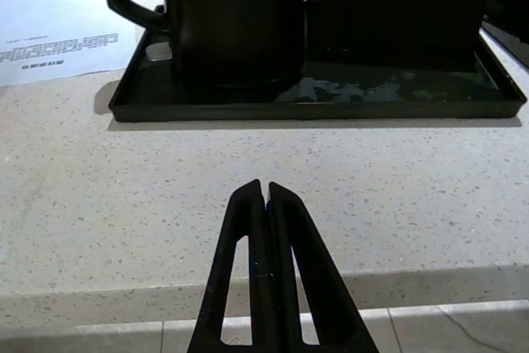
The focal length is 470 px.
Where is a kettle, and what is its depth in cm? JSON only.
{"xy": [231, 19], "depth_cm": 40.9}
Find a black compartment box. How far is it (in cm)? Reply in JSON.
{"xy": [373, 19], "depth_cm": 45.7}
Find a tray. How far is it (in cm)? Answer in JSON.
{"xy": [344, 88], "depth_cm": 44.2}
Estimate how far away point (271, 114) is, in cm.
41.1
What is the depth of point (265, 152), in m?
0.39
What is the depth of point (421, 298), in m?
0.30
